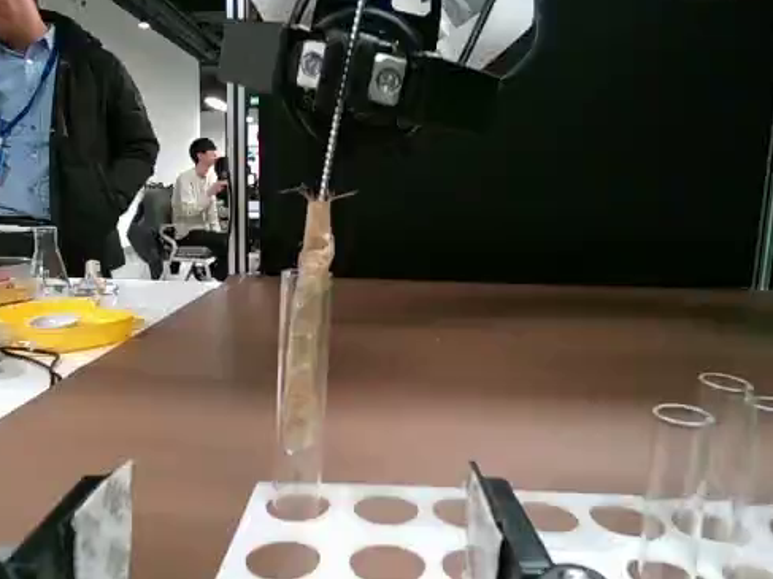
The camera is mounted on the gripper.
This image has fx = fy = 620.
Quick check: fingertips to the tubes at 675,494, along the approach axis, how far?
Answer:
About 20 millimeters.
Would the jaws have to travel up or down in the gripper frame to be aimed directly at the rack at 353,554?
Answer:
The gripper should go down.
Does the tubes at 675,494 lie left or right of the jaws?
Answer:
Confirmed: right.
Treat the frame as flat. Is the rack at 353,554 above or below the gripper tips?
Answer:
The rack at 353,554 appears below the gripper tips in the frame.
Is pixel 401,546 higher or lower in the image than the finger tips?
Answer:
In the image, pixel 401,546 appears lower than the finger tips.
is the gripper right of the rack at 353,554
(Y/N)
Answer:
N
